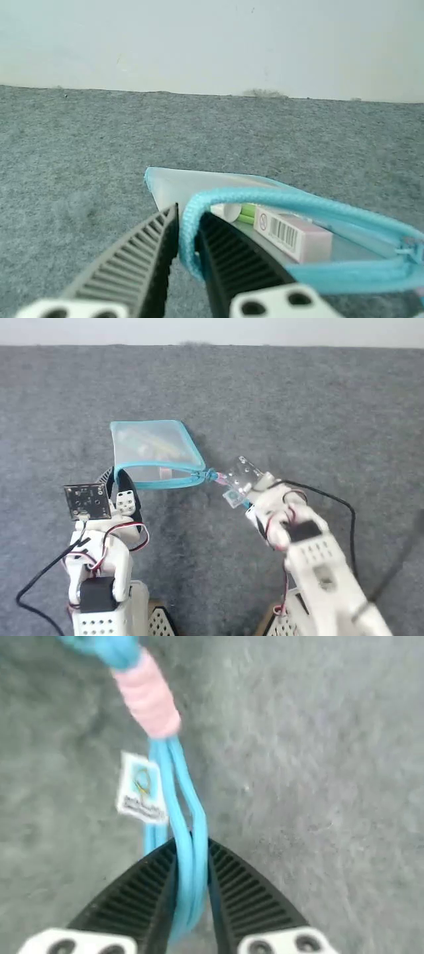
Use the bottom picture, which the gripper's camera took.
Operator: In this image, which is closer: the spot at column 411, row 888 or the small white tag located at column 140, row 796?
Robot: The small white tag located at column 140, row 796
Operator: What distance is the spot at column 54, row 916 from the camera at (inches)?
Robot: Approx. 5.7 inches
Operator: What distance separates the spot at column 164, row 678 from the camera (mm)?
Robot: Approx. 179 millimeters
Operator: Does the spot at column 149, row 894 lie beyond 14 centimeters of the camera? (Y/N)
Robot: N
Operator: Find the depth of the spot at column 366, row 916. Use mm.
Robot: Approx. 215 millimeters
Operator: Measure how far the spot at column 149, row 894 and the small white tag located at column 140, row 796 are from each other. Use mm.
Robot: Approx. 78 millimeters
